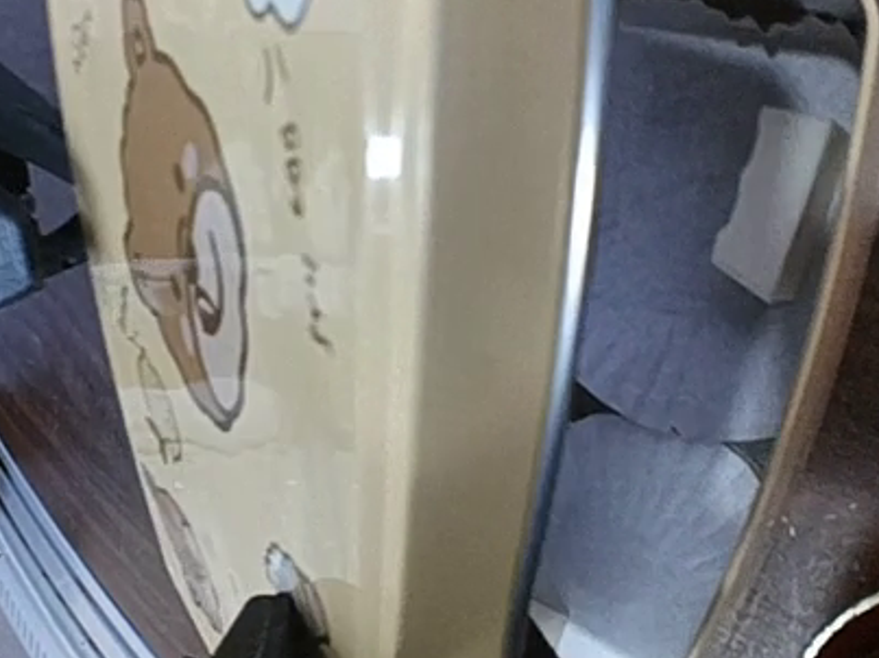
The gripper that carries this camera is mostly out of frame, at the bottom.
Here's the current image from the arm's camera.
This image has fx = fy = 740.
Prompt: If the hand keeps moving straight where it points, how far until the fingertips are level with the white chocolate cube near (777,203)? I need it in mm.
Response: 53 mm or so.

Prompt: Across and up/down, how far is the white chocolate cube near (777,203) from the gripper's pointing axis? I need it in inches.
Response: Move 2.9 in right and 1.6 in up.

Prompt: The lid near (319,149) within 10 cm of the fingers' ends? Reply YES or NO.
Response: YES.

